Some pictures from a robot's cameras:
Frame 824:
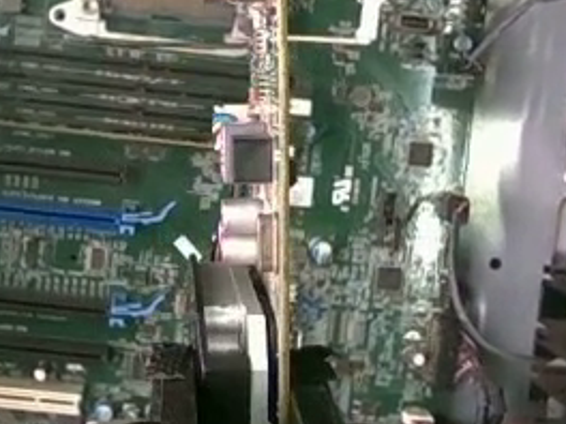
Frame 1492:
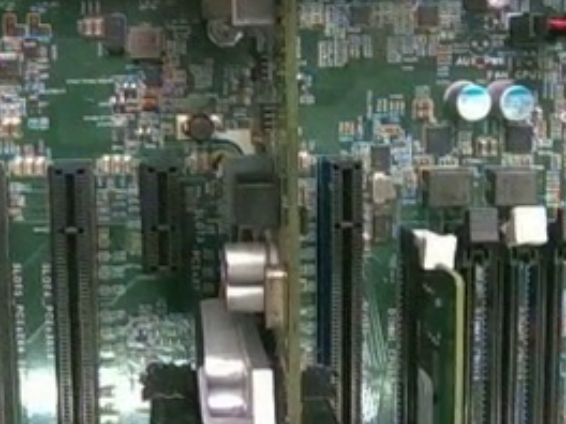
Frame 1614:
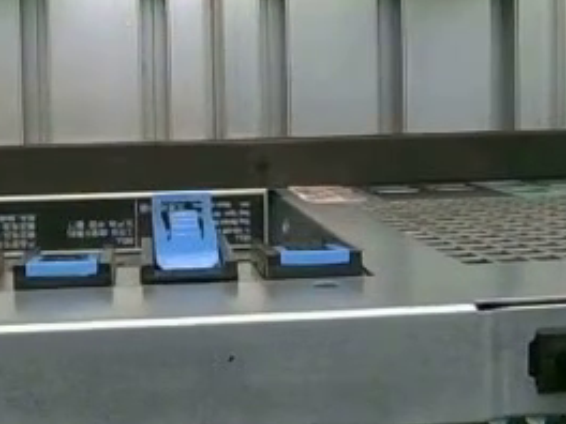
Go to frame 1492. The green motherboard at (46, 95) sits 18.8 centimeters from the camera.
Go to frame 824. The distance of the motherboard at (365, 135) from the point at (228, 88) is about 6.6 centimeters.
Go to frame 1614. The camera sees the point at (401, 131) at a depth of 29.0 centimeters.
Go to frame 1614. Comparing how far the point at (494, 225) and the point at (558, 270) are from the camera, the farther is the point at (494, 225).
